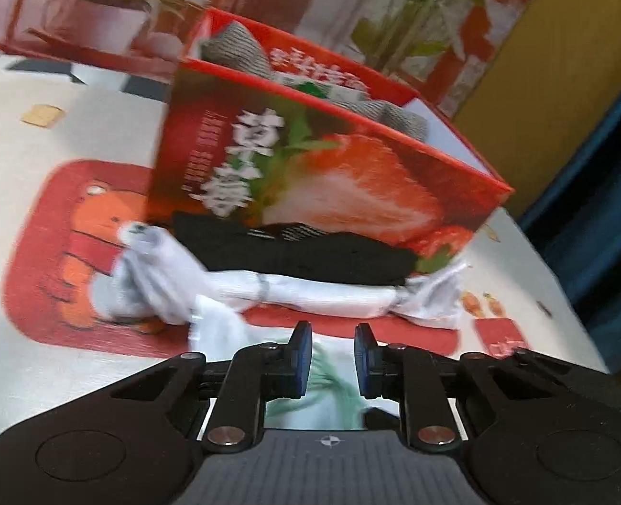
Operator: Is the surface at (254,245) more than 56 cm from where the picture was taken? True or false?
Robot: false
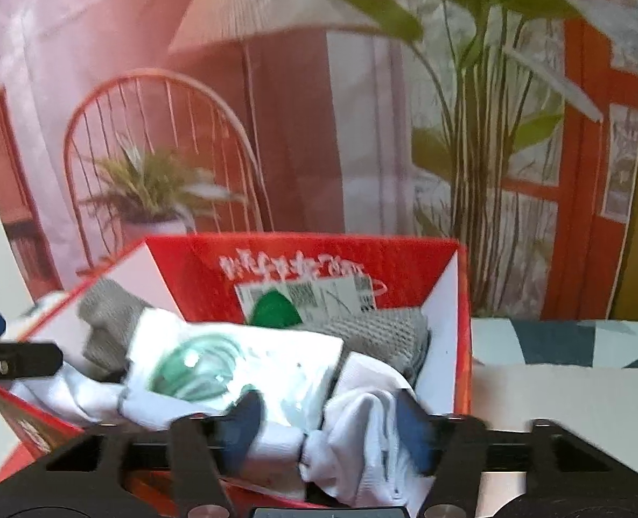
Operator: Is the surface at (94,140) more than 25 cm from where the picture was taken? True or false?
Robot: true
